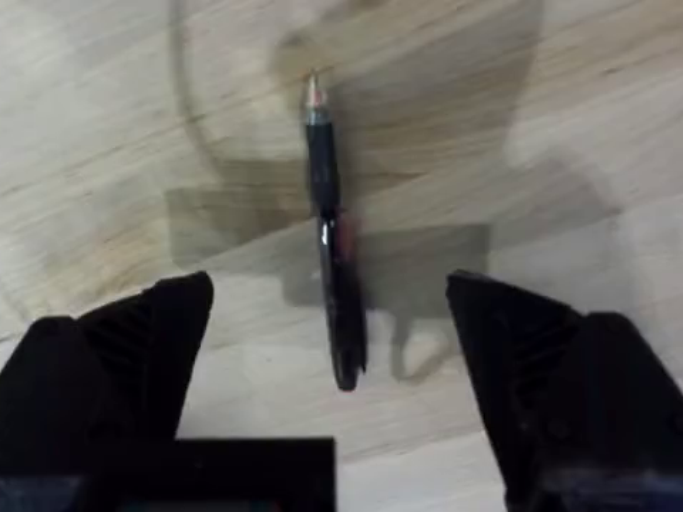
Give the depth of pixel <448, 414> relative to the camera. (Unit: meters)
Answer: ~0.262 meters
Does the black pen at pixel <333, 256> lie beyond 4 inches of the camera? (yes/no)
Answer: Yes
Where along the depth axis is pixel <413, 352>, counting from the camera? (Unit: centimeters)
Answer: ~24.7 centimeters
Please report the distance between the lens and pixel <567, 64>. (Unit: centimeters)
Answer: ~18.9 centimeters
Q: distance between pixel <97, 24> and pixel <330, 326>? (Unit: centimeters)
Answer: ~15.4 centimeters
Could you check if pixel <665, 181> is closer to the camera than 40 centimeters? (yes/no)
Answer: Yes
